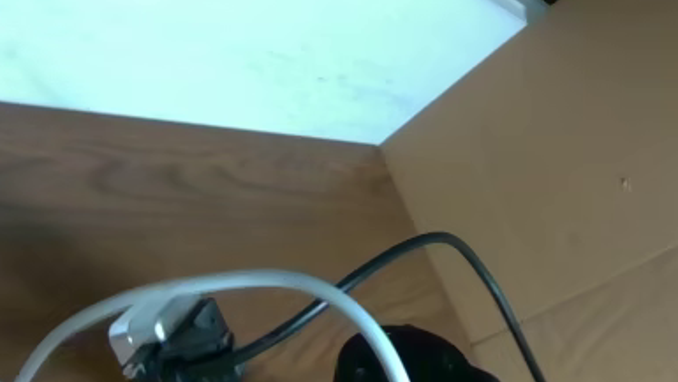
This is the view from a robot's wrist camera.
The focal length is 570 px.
By my estimate, pixel (358, 14) is 0.724 m from the camera.
By my estimate, pixel (516, 212) is 0.913 m from the camera.
By my estimate, pixel (88, 296) is 0.575 m from the camera.
